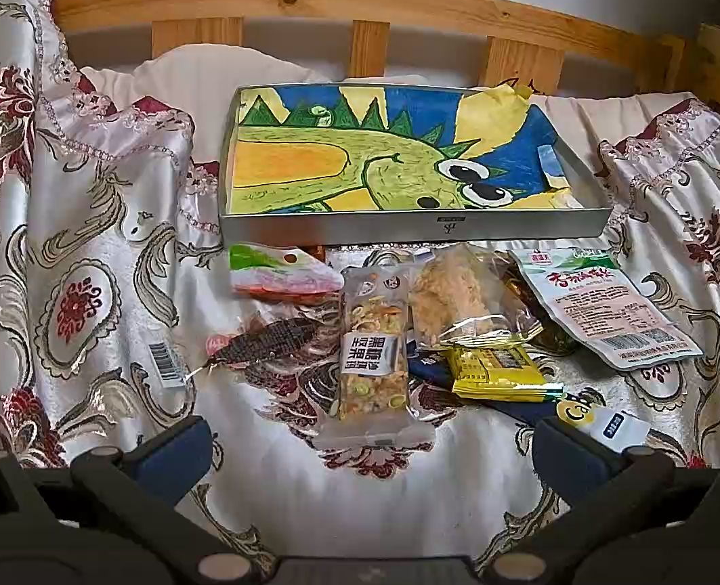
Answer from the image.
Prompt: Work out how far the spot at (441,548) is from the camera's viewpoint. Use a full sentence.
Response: The spot at (441,548) is at a depth of 19.9 centimeters.

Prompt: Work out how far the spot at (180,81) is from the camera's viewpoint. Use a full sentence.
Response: The spot at (180,81) is at a depth of 50.5 centimeters.

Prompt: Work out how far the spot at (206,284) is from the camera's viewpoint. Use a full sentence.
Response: The spot at (206,284) is at a depth of 35.9 centimeters.

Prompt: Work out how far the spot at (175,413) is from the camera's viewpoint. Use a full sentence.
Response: The spot at (175,413) is at a depth of 25.0 centimeters.

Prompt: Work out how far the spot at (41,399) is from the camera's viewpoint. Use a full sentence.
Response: The spot at (41,399) is at a depth of 20.2 centimeters.

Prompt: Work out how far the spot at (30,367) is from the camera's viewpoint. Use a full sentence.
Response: The spot at (30,367) is at a depth of 20.2 centimeters.

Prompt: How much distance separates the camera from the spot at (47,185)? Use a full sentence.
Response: The spot at (47,185) appears at a camera distance of 36.3 centimeters.

